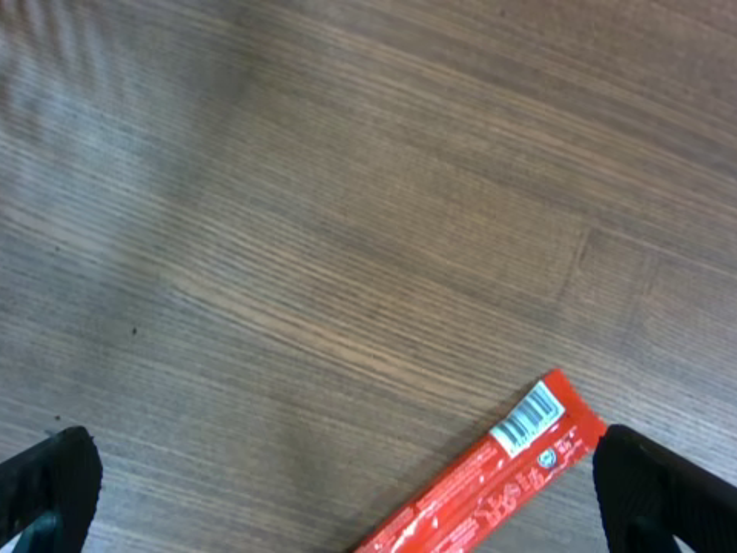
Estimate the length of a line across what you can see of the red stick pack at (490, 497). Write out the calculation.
True span ~ 3.1 cm
Edge pixels: (458, 461), (509, 517)
Span in pixels = sqrt((509 - 458)**2 + (517 - 461)**2) = 76 px
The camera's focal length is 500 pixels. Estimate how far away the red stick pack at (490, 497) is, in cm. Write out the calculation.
Depth = focal length * true span / span in pixels = 500 * 3.1 / 76 = 20.4 cm
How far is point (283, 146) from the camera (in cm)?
21.3
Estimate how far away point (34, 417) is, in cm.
19.7
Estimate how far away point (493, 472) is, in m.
0.205
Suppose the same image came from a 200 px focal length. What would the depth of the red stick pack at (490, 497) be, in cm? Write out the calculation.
Depth = focal length * true span / span in pixels = 200 * 3.1 / 76 = 8.2 cm
